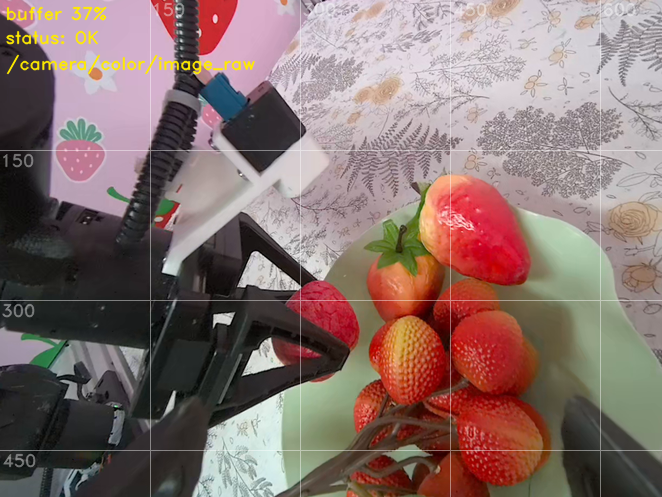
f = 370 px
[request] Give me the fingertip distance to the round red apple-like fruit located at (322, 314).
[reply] about 0.105 m
